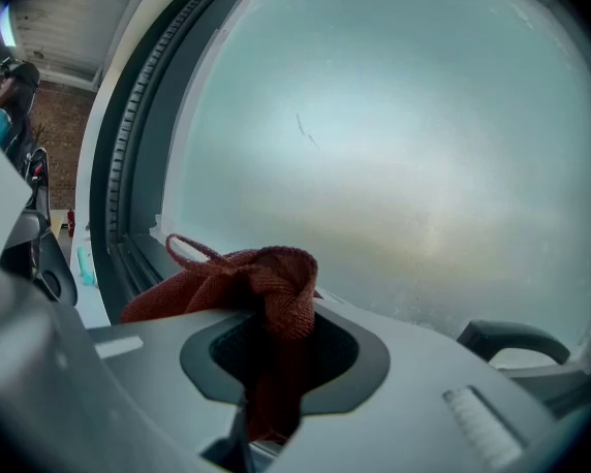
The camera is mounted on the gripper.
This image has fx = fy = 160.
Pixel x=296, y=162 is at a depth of 11.3 cm.
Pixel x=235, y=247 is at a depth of 14.4 cm.
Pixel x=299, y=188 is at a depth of 11.4 cm.
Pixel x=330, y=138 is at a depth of 10.0 cm.
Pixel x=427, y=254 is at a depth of 8.6 cm.
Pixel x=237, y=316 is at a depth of 7.3 cm.
